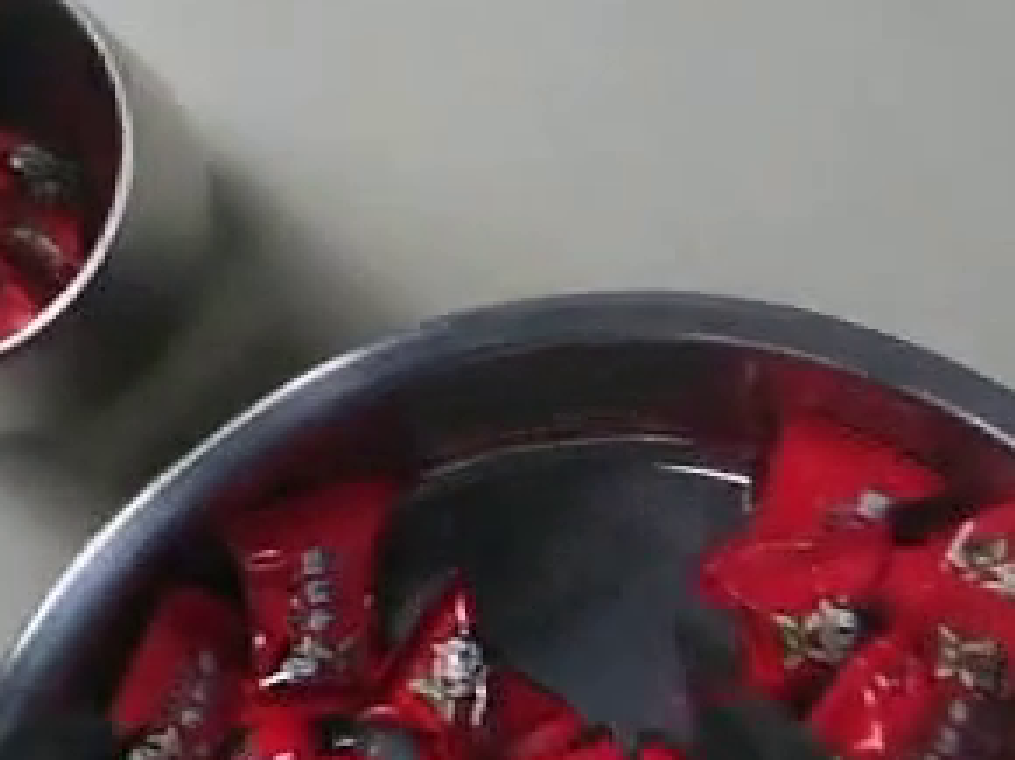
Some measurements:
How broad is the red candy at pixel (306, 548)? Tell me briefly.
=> 2cm, roughly.
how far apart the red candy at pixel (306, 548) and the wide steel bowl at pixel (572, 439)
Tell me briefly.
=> My estimate is 5cm.
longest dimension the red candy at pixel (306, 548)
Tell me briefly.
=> Approximately 3cm.
